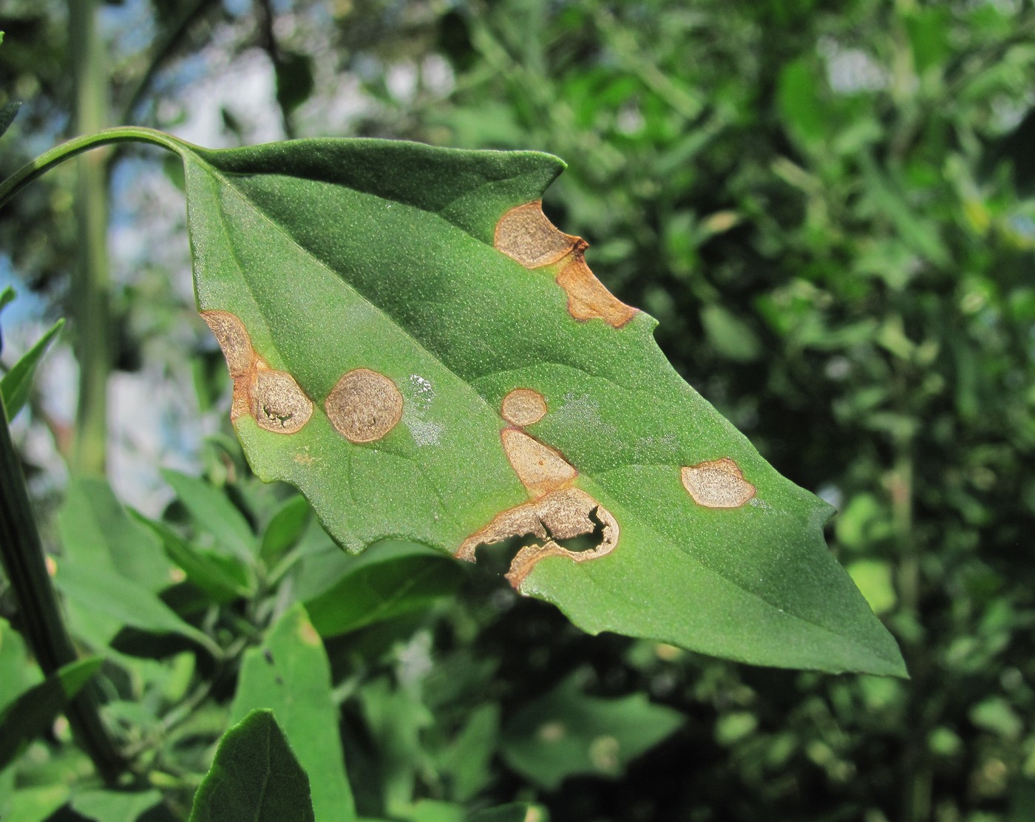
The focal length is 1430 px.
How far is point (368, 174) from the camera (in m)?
0.11
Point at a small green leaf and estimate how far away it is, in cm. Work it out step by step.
Pixel: (300, 706)
Opposite edges: (273, 625), (339, 818)
Size in the image = sqrt((339 - 273)^2 + (818 - 625)^2) = 204 px
Physical size: about 1.7 cm
Depth = focal length * physical size / size in the image = 1430 * 1.7 / 204 = 11.9 cm
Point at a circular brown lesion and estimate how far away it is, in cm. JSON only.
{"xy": [364, 406], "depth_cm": 10.8}
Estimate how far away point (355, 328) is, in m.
0.11
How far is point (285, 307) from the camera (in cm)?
11.3
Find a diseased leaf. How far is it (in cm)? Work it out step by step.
Pixel: (501, 398)
Opposite edges: (180, 150), (900, 673)
Size in the image = sqrt((900 - 180)^2 + (673 - 150)^2) = 890 px
Physical size: about 6.8 cm
Depth = focal length * physical size / size in the image = 1430 * 6.8 / 890 = 10.9 cm
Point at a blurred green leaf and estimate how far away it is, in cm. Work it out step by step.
Pixel: (582, 735)
Opposite edges: (501, 749), (683, 718)
Size in the image = sqrt((683 - 501)^2 + (749 - 718)^2) = 185 px
Physical size: about 2.8 cm
Depth = focal length * physical size / size in the image = 1430 * 2.8 / 185 = 21.6 cm
